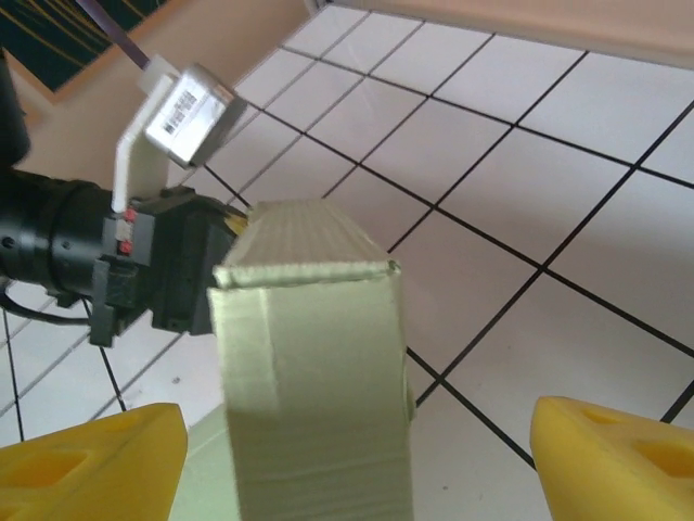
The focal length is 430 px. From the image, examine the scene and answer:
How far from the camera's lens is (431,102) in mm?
417

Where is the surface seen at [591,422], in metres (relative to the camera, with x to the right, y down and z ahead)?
(0.043, 0.028, 0.075)

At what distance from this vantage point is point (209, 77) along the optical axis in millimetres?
186

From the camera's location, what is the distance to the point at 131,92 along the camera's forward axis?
592 mm

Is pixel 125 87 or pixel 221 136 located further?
pixel 125 87

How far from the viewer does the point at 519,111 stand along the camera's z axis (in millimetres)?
364

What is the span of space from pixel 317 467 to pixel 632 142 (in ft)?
1.075

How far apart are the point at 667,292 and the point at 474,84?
0.255 metres

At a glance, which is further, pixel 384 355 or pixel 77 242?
pixel 77 242

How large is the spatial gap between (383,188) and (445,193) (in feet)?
0.190

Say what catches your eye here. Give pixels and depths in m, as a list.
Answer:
- upright box wall (315, 380): 0.090 m

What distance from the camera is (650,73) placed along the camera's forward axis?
331mm

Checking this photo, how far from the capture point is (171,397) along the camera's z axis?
349 mm

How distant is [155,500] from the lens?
82 mm

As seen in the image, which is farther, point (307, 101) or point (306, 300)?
point (307, 101)

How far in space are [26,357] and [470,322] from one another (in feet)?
1.525

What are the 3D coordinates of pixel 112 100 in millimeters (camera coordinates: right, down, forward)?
(-322, -226, 583)

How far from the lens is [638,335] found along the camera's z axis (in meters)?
0.239
